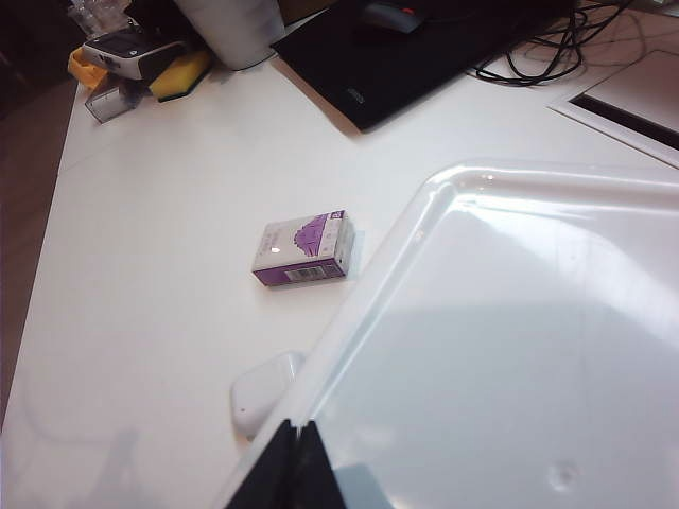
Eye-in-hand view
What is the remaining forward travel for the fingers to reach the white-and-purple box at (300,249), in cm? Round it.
26
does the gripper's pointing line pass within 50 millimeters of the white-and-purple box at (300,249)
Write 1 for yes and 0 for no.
0
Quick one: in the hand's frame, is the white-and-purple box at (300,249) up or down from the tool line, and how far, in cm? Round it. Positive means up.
-12
